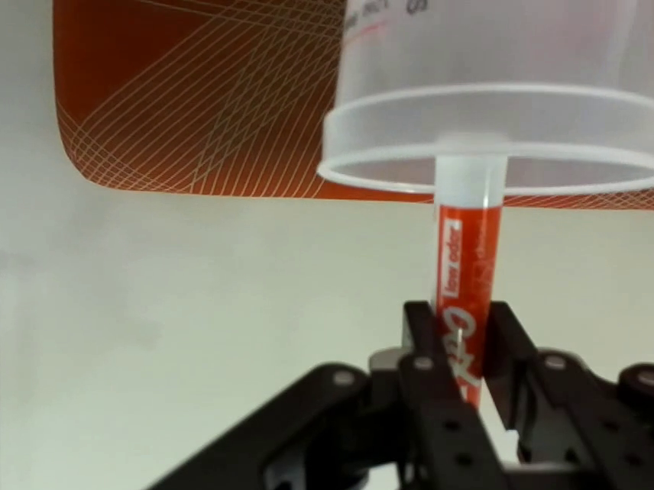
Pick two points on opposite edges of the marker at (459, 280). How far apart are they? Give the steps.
Physical size ≈ 1.5 cm
Edges: (436, 280), (492, 281)
Apparent size = √((492 − 436)² + (281 − 280)²) = 56 px
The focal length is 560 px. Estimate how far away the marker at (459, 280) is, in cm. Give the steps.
Distance = focal length × physical size ÷ apparent size = 560 × 1.5 ÷ 56 = 15.0 cm
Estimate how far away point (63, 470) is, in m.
1.016
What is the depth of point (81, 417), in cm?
100.6
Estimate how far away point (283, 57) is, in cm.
82.2
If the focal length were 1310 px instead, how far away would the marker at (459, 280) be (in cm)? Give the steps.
Distance = focal length × physical size ÷ apparent size = 1310 × 1.5 ÷ 56 = 35.1 cm
